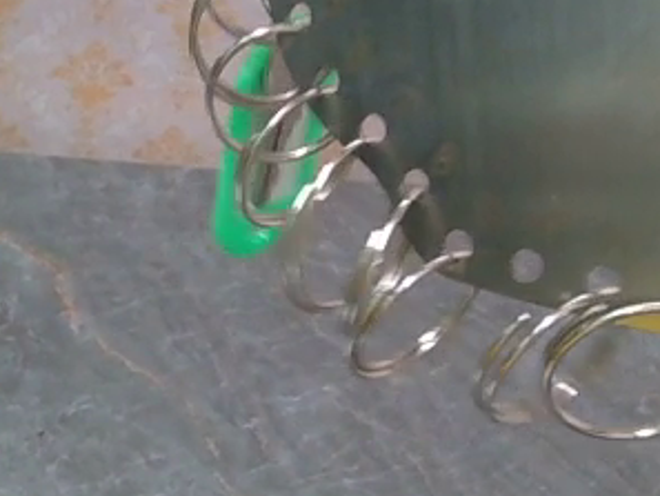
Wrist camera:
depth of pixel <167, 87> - 27.4 inches.
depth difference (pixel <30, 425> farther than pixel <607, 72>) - 12.1 inches.
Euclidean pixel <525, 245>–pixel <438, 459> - 14.7 inches.
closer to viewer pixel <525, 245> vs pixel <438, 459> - Pixel <525, 245>.
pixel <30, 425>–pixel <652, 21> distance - 14.7 inches.
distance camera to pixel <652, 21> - 3.7 inches.
